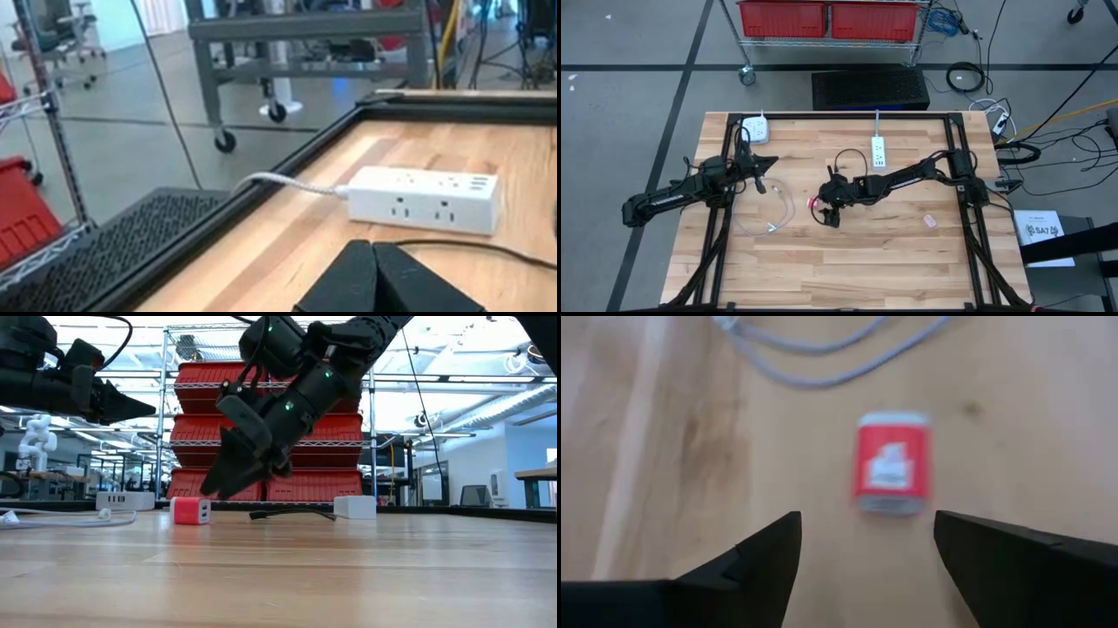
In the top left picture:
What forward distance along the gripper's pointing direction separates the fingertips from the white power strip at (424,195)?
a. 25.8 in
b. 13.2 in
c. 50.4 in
b

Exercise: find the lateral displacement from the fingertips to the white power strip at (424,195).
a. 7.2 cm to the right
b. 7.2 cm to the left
a

